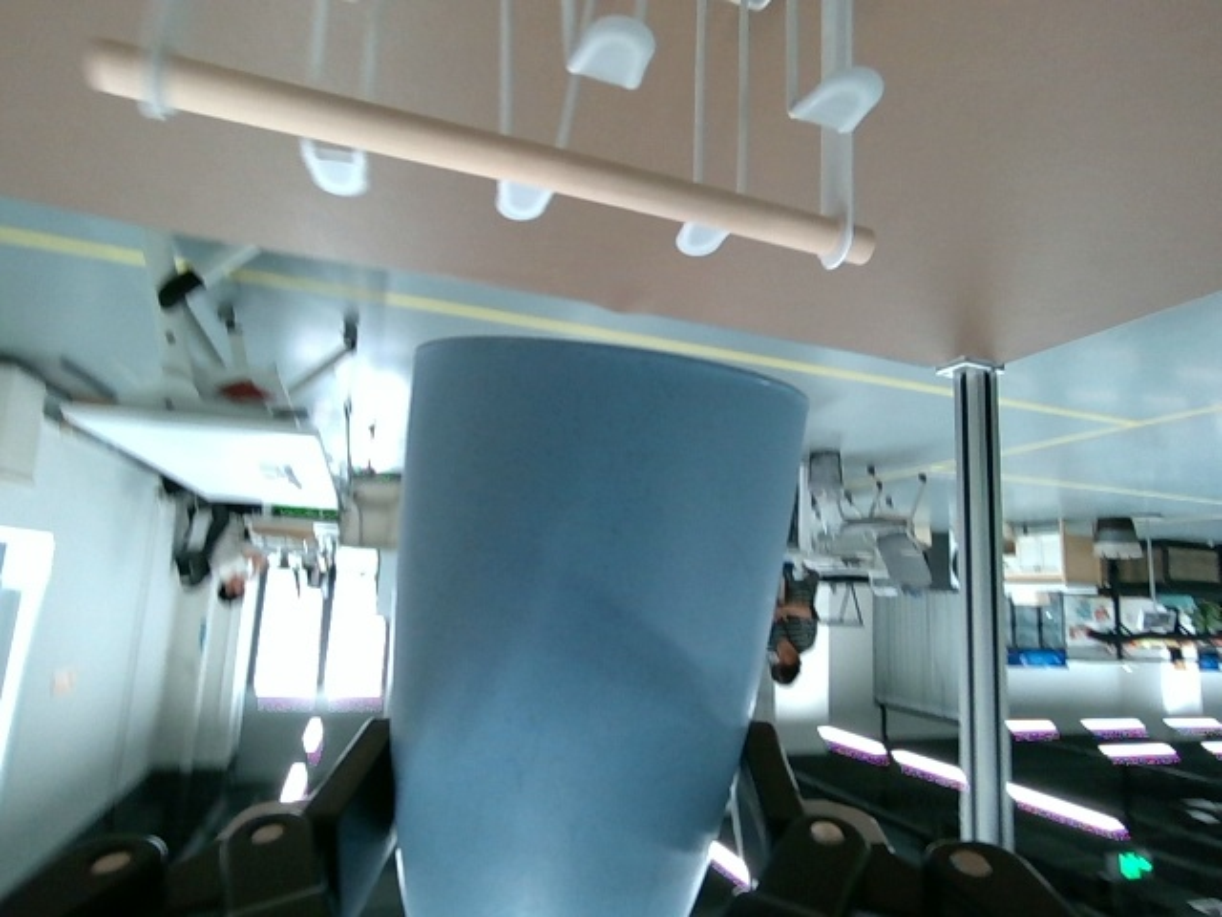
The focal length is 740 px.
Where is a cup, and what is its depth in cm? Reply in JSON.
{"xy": [583, 633], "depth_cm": 12.4}
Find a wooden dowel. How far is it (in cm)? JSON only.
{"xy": [480, 151], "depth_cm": 22.6}
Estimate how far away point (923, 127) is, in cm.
46.4
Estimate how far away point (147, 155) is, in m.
0.531
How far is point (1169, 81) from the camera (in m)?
0.416
